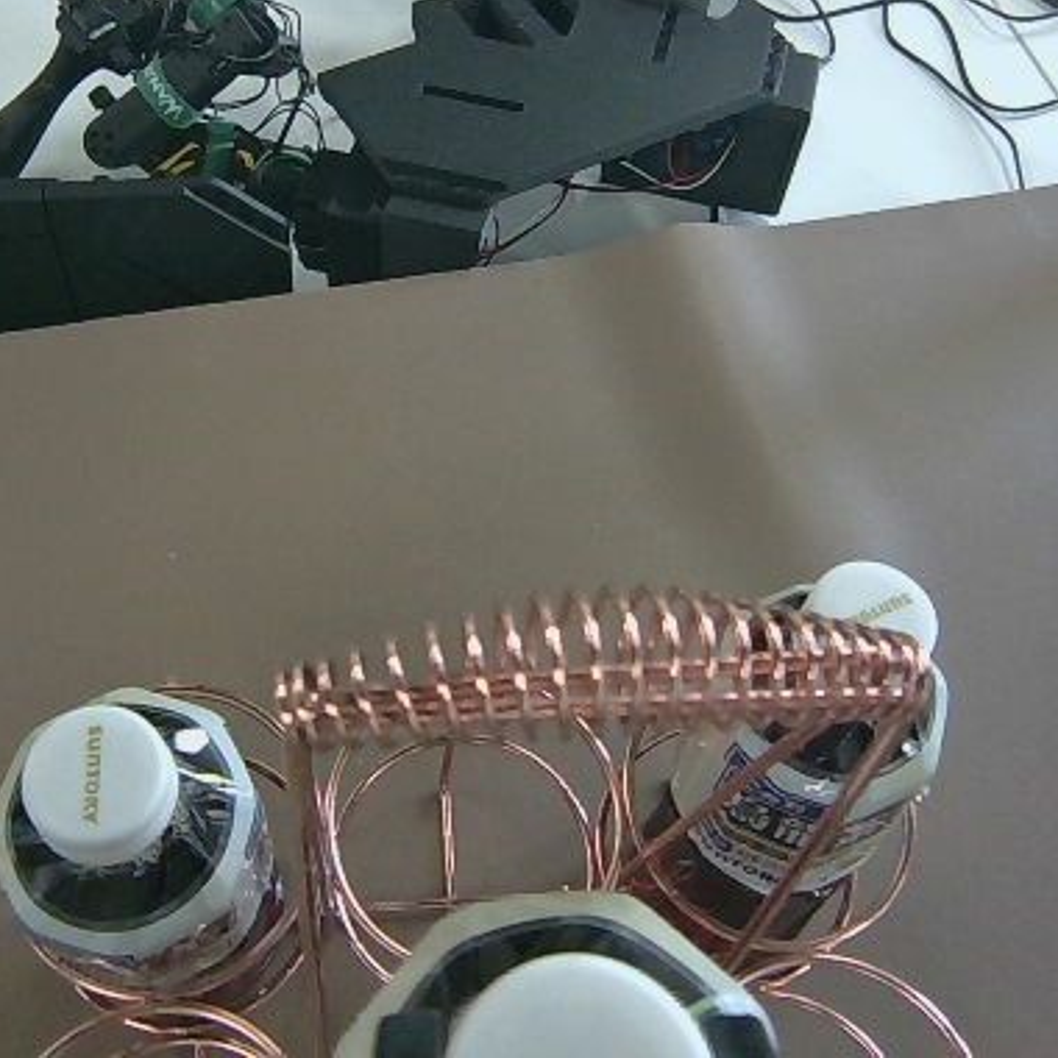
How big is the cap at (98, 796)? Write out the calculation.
Actual span ≈ 3.9 cm
Edges: (98, 705), (98, 864)
Apparent span = 864 - 705 = 159 px
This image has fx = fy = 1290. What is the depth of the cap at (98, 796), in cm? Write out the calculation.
Distance = focal length × actual span / apparent span = 1290 × 3.9 / 159 = 31.6 cm
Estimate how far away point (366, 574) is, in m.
0.56
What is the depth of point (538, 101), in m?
0.68
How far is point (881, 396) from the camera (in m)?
0.66
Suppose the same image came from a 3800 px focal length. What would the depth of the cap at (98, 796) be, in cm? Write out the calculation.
Distance = focal length × actual span / apparent span = 3800 × 3.9 / 159 = 93.2 cm
